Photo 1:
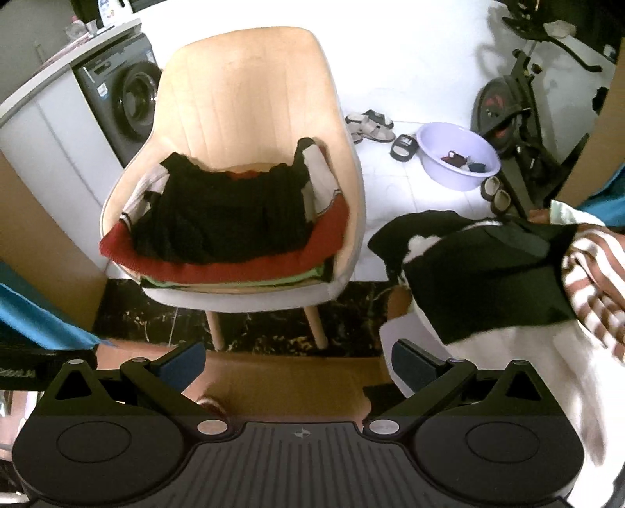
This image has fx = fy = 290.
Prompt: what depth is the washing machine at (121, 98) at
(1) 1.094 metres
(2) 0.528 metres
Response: 1

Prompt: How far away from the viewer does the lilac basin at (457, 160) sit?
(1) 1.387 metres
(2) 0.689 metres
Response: 1

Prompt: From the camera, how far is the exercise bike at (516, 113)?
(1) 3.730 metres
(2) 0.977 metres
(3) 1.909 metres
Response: 2

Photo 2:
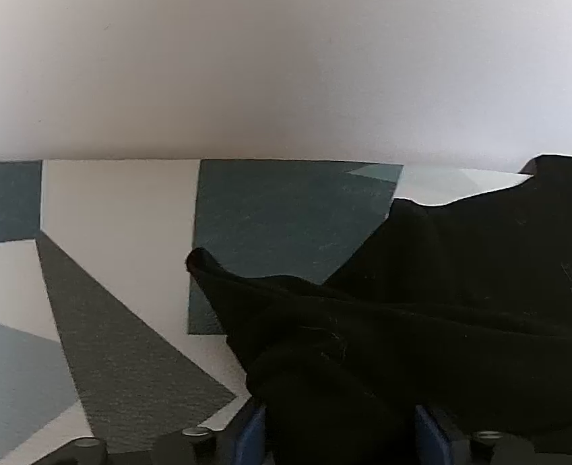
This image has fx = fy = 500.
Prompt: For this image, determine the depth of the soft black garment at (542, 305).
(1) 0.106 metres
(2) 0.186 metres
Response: 2

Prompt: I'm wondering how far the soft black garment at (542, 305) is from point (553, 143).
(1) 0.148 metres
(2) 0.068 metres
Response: 1

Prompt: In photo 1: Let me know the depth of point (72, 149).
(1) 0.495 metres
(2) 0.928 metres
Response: 2

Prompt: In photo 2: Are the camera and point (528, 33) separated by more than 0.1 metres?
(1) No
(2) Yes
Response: 2

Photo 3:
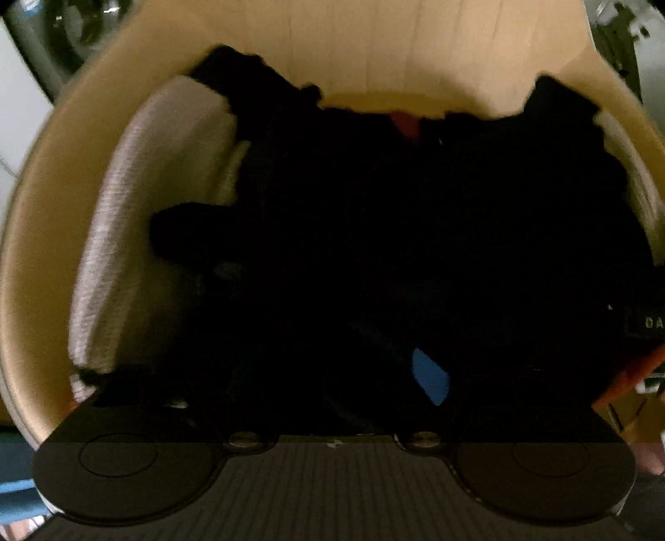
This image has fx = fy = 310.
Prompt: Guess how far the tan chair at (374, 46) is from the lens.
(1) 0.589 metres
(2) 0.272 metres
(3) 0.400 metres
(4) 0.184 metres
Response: 2

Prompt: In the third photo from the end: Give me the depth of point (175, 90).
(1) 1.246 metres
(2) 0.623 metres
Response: 2

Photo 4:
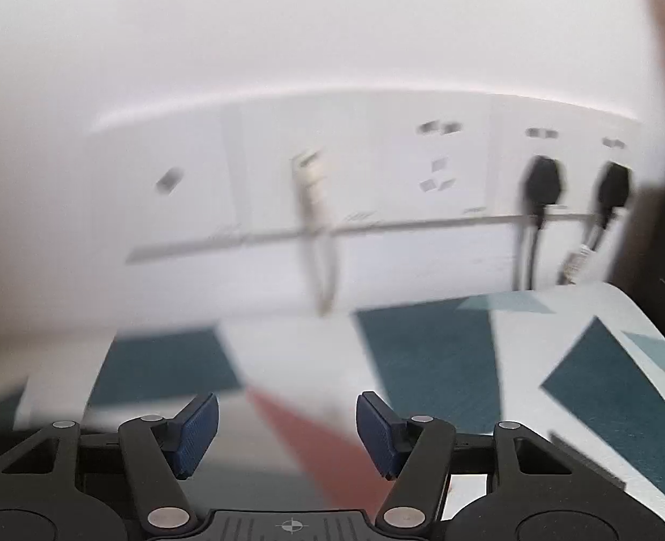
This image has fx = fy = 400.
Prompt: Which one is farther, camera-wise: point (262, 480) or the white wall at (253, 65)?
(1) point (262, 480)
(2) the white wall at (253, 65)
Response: 2

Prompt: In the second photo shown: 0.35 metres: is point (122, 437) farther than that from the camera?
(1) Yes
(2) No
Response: 2

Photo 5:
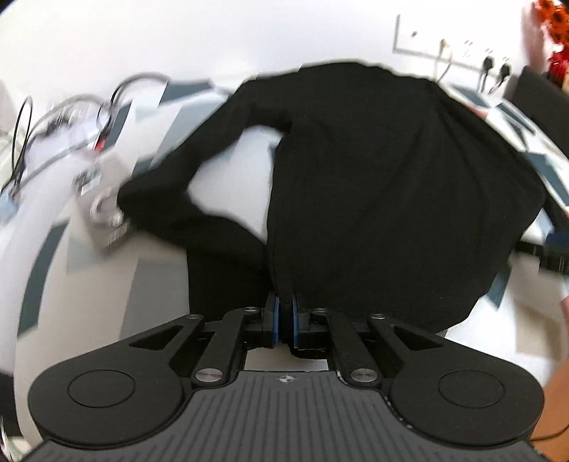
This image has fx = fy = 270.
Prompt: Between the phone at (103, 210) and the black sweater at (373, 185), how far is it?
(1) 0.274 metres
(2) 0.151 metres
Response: 1

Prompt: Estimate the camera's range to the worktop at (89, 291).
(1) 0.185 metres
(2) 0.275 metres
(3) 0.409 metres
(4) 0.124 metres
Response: 1

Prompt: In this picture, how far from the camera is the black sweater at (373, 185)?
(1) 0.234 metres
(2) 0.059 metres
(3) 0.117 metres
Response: 1

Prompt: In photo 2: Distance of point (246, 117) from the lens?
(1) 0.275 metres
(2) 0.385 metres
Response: 1

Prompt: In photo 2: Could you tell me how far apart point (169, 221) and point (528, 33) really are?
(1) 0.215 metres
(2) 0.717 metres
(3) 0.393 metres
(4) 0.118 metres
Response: 1

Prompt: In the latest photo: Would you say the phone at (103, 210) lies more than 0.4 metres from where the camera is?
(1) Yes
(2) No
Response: 2

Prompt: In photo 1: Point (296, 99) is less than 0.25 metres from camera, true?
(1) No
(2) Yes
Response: 1

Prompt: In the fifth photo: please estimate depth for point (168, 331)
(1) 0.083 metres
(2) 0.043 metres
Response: 1

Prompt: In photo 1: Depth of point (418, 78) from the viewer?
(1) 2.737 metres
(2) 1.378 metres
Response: 2

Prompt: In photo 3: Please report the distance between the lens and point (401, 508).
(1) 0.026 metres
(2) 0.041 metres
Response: 2

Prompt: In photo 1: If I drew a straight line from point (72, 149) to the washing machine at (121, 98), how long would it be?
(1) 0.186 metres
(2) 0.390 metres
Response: 2

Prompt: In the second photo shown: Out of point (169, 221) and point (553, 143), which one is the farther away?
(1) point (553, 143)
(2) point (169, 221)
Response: 1

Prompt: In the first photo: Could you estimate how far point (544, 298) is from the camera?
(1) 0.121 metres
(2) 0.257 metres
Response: 2

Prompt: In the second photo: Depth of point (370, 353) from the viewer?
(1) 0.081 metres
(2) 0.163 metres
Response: 2

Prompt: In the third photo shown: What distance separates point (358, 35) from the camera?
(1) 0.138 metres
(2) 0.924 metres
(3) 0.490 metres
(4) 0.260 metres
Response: 4

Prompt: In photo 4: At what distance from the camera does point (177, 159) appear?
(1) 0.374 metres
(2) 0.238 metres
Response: 2

